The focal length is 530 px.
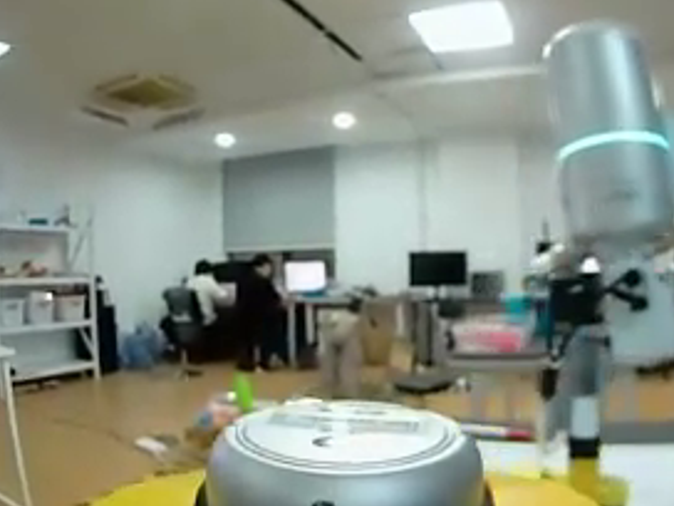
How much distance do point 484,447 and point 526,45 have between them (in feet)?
11.414

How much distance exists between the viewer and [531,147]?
475.7cm

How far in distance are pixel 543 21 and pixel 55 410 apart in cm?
439.6

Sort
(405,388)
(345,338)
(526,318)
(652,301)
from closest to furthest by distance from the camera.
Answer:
(652,301)
(526,318)
(405,388)
(345,338)

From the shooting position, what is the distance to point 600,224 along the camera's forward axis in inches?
14.32

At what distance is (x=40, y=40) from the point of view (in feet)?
9.755

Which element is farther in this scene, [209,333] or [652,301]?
[209,333]

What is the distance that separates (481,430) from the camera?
2.570 ft

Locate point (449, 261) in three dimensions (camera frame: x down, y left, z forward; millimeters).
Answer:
(83, -1059, 4868)

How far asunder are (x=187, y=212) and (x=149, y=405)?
2677 mm

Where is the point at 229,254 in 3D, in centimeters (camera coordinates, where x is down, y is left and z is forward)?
(1.5, 122.0, 586.9)

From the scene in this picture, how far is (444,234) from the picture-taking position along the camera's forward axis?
5.027 m

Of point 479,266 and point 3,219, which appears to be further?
point 479,266

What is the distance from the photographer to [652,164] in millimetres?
354

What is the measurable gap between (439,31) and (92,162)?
3.691m

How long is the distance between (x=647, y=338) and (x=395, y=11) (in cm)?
314.1

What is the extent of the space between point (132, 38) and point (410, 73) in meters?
2.166

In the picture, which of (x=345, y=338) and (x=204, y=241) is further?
(x=204, y=241)

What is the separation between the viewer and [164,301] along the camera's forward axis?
17.890 ft

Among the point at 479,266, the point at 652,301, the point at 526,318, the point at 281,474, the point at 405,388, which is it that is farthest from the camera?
the point at 479,266

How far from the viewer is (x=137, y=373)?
486.0 centimetres

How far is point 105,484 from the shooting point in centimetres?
220.1

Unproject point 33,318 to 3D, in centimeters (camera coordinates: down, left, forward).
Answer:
(58.3, 269.6, 408.6)
